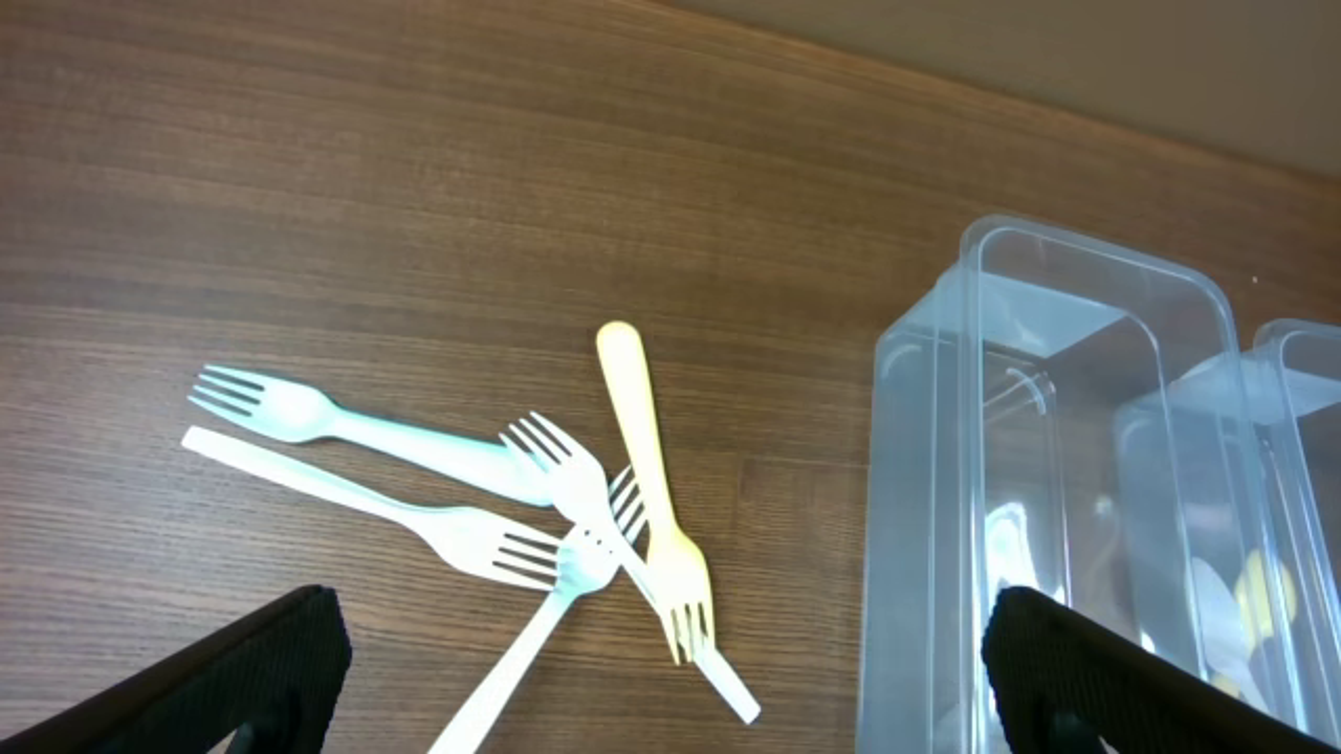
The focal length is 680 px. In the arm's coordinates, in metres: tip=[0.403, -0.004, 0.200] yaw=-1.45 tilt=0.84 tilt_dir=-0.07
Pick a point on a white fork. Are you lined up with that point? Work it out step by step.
White fork: at (487, 545)
Where the gripper would land if lowered straight down: (565, 629)
Offset right in the picture: about -0.036 m
Offset up in the picture: about 0.034 m
Picture right, in the arm's axes = (cos(yaw), sin(yaw)) = (cos(-1.45), sin(-1.45)) = (0.121, -0.993)
Picture up, in the arm's axes = (-sin(yaw), cos(yaw)) = (0.993, 0.121)
Move = offset right * picture right + offset up * picture up = -0.036 * (0.121, -0.993) + 0.034 * (0.993, 0.121) = (0.029, 0.040) m
Goal = tip + move = (0.403, -0.004) + (0.029, 0.040) = (0.432, 0.036) m
Distance to move = sqrt(0.029^2 + 0.040^2) = 0.049 m
Lined up (within 0.02 m)? 0.049 >= 0.02, so no
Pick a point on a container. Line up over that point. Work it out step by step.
Container: at (1069, 480)
Where the gripper would land if lowered straight down: (565, 629)
Offset right in the picture: about 0.268 m
Offset up in the picture: about 0.079 m
Picture right, in the arm's axes = (cos(yaw), sin(yaw)) = (cos(-1.45), sin(-1.45)) = (0.121, -0.993)
Picture up, in the arm's axes = (-sin(yaw), cos(yaw)) = (0.993, 0.121)
Move = offset right * picture right + offset up * picture up = 0.268 * (0.121, -0.993) + 0.079 * (0.993, 0.121) = (0.111, -0.257) m
Goal = tip + move = (0.403, -0.004) + (0.111, -0.257) = (0.514, -0.261) m
Distance to move = sqrt(0.111^2 + (-0.257)^2) = 0.280 m
Already lined up (within 0.02 m)? 0.280 >= 0.02, so no
